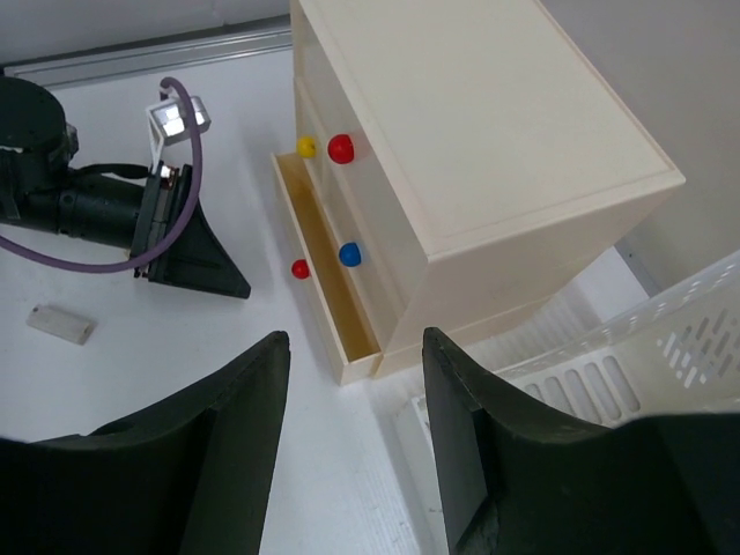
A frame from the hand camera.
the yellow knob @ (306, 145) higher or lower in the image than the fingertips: higher
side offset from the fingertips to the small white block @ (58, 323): 0.28m left
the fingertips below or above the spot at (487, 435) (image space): above
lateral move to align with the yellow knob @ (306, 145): 0.05m left
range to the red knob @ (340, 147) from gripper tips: 0.18m
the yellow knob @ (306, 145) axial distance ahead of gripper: 0.26m
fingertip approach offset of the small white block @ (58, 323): 0.16m
